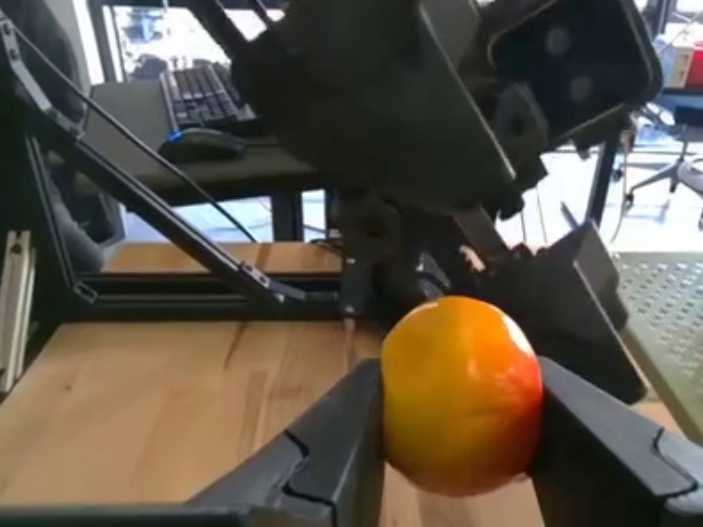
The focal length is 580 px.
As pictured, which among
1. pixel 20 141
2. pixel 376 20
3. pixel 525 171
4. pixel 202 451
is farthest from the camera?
pixel 20 141

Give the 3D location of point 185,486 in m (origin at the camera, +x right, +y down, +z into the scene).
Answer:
(-0.124, 0.169, 0.446)

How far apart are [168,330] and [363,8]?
54.7 centimetres

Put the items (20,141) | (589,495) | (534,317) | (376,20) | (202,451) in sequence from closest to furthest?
(589,495)
(376,20)
(534,317)
(202,451)
(20,141)

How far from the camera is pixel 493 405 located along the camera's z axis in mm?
85

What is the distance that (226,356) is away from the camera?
1.923 ft

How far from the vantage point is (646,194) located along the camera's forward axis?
308.6cm

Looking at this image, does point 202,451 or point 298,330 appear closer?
point 202,451

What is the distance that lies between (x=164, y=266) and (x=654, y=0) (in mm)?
3447

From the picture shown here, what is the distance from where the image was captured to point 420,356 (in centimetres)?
9.0

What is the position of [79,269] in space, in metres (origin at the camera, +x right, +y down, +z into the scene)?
(-0.294, 0.007, 0.658)

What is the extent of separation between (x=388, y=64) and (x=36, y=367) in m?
0.558

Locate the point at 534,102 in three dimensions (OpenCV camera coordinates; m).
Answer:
(0.060, -0.053, 0.185)

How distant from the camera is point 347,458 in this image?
0.066m

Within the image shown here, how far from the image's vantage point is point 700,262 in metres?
0.433

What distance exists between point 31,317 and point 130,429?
0.661 feet

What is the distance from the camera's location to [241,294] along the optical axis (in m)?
0.627

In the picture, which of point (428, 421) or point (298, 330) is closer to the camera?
point (428, 421)

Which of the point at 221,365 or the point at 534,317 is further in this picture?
the point at 221,365

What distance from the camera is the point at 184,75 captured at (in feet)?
4.107

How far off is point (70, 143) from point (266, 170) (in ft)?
1.169

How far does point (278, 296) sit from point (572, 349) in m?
0.498

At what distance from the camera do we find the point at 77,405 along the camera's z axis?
1.731 feet
